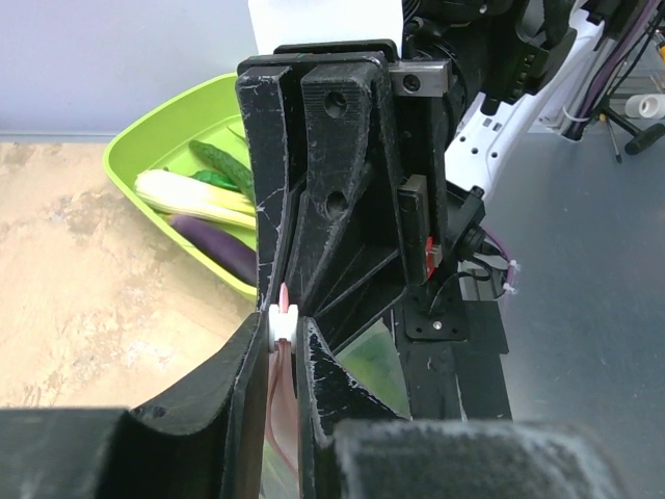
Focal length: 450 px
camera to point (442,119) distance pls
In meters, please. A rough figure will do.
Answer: 0.17 m
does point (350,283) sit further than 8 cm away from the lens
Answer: Yes
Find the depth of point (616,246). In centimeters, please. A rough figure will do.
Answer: 60 cm
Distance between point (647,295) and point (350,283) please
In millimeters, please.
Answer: 535 mm
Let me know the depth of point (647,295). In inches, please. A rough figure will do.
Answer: 22 in
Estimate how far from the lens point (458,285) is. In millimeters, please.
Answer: 549 mm
